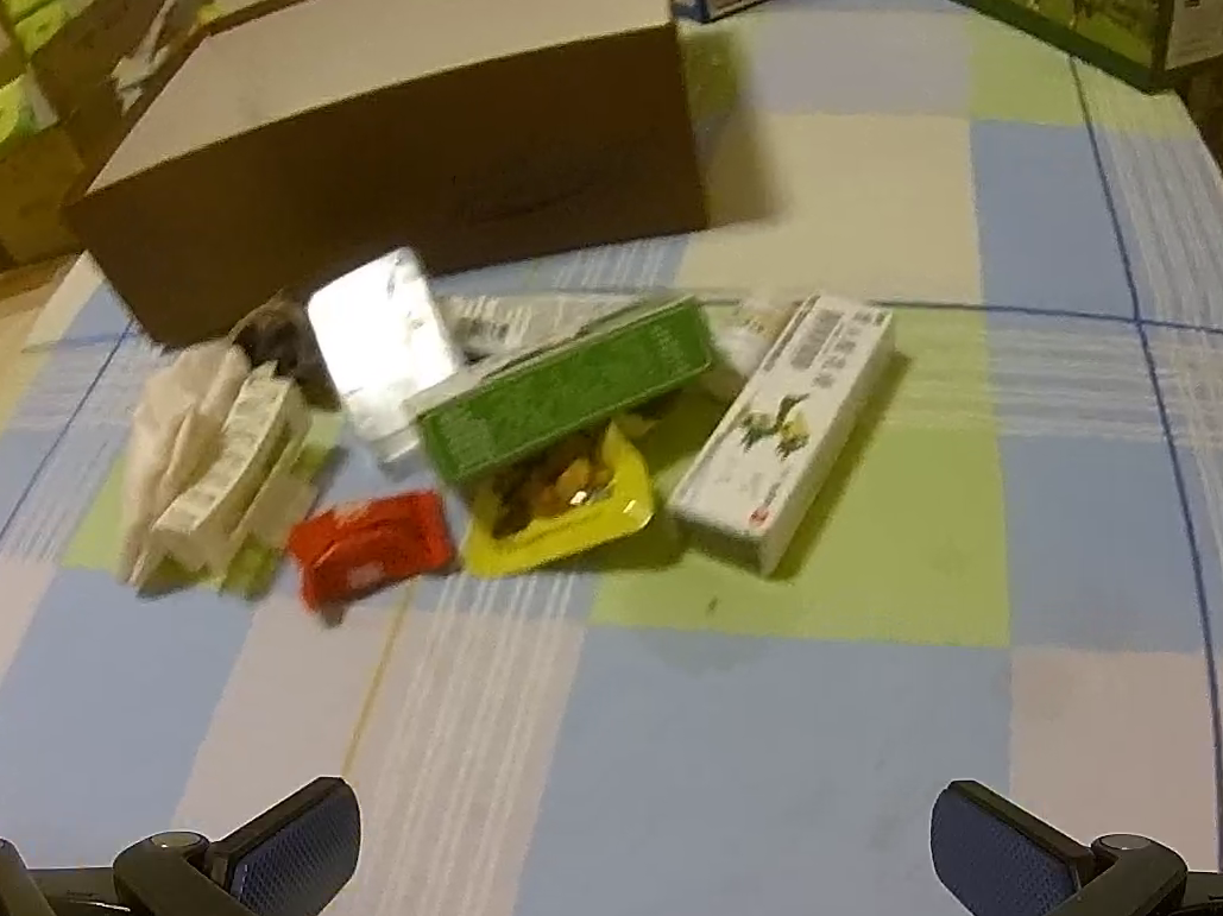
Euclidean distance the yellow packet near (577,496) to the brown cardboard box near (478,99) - 0.195 m
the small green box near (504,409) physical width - 0.033 m
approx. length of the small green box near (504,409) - 0.113 m
